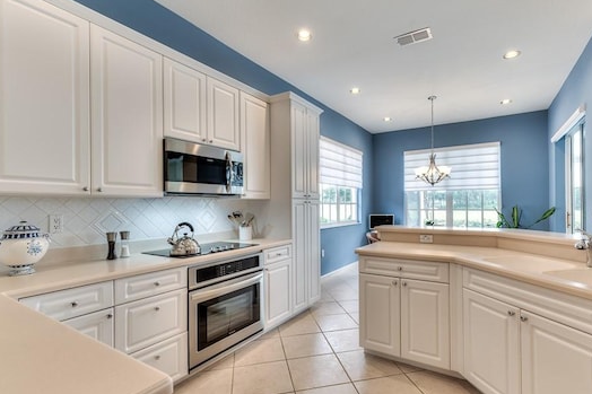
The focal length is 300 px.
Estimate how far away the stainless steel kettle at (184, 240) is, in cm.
229.5
